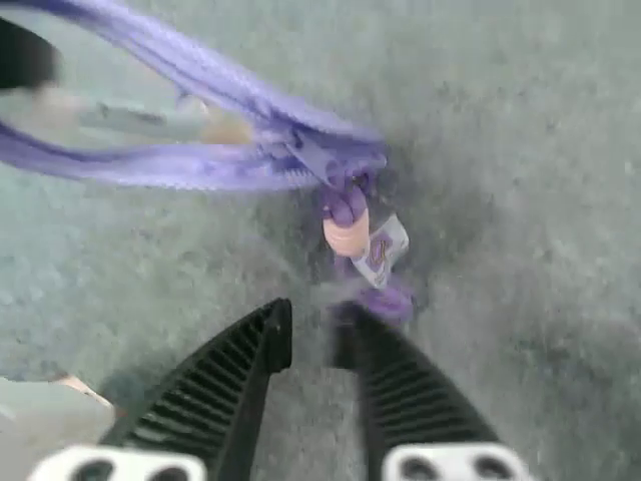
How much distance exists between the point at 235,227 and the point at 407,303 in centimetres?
12.3

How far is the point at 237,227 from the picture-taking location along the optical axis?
0.30 m

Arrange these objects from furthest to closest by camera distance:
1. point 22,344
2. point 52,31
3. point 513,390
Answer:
point 52,31, point 22,344, point 513,390

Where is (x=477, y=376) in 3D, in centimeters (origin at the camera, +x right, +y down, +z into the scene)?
(8.0, 7.4, 24.7)

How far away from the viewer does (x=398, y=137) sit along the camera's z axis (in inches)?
12.12

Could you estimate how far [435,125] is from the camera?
30.7 centimetres

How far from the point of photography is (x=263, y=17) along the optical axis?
367mm

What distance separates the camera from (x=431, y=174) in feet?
0.96

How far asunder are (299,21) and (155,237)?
0.20 meters

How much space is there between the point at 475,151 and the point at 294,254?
13.5cm

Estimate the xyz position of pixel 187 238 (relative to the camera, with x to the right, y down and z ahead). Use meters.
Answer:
(-0.096, -0.002, 0.304)

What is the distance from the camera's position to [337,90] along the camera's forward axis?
1.082 feet

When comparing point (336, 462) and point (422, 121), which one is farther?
point (422, 121)

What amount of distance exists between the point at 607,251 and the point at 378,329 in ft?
0.67

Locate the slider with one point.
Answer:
(317, 160)

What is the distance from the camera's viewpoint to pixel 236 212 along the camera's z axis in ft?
1.00

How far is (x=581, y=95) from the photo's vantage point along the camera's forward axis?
29.8 cm

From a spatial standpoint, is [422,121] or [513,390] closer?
[513,390]
